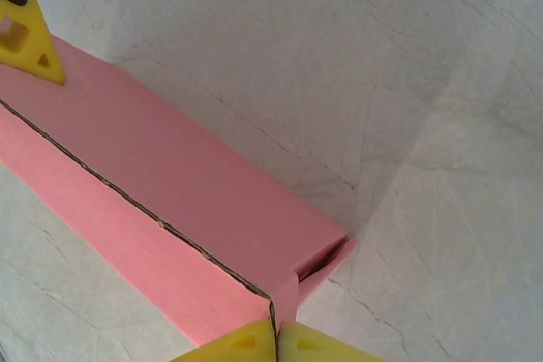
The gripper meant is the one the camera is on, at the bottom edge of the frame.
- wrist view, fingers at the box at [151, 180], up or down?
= up
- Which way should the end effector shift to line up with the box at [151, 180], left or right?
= left
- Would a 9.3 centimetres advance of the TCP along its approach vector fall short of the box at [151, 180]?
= nope
